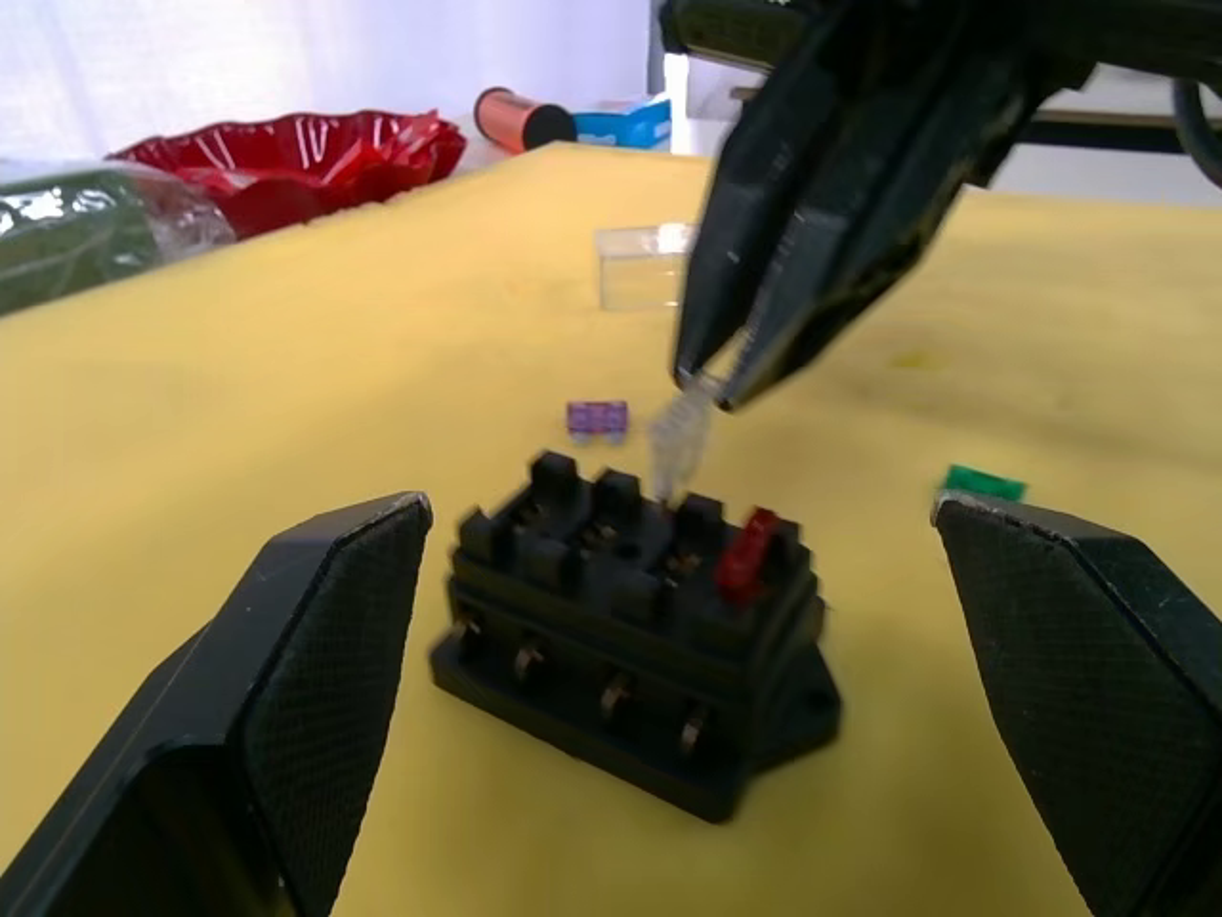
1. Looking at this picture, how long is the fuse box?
Approximately 7.8 centimeters
